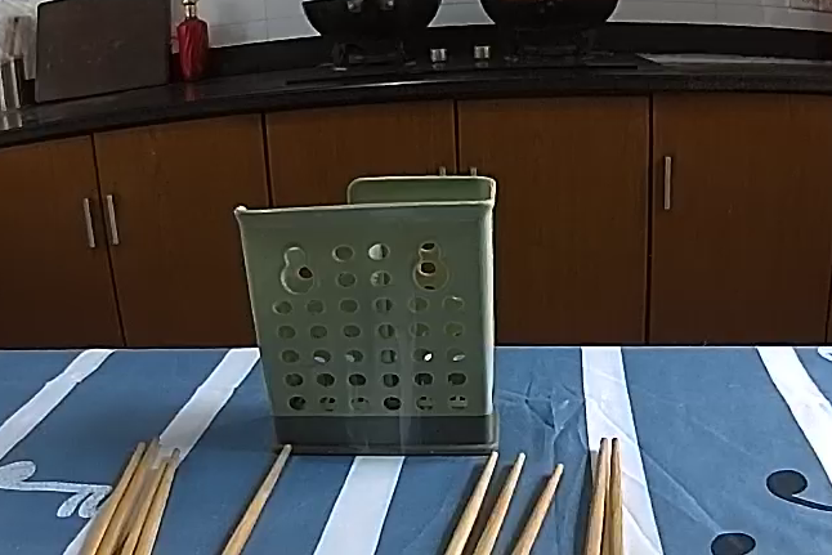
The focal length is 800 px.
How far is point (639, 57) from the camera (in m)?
1.79
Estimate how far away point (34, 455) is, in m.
0.43
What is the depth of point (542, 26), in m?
1.60
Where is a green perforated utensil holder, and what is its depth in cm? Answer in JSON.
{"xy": [372, 294], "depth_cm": 40.0}
